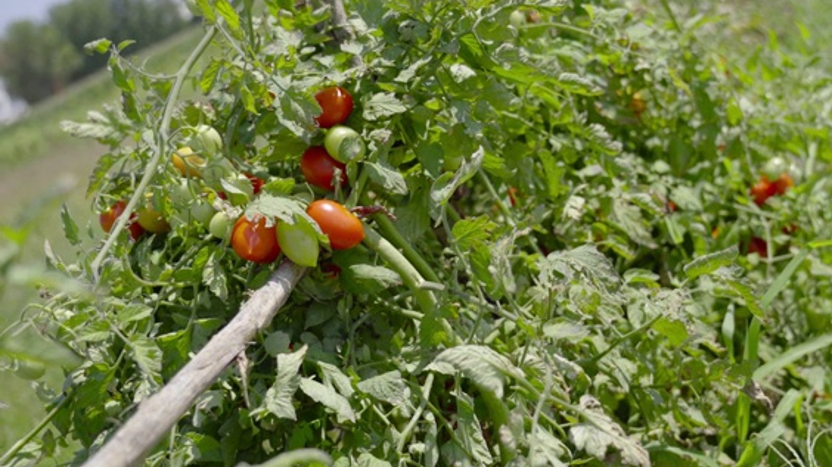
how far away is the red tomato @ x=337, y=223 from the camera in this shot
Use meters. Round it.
1.2
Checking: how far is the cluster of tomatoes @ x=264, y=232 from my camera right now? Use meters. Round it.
1.2
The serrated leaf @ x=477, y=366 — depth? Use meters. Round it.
1.1
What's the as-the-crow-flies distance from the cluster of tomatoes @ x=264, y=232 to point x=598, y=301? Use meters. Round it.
0.3
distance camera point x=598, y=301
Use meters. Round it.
1.2
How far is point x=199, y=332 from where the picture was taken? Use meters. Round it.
1.2
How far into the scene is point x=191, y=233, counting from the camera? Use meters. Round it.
1.3
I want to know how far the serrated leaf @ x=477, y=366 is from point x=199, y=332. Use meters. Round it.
0.3
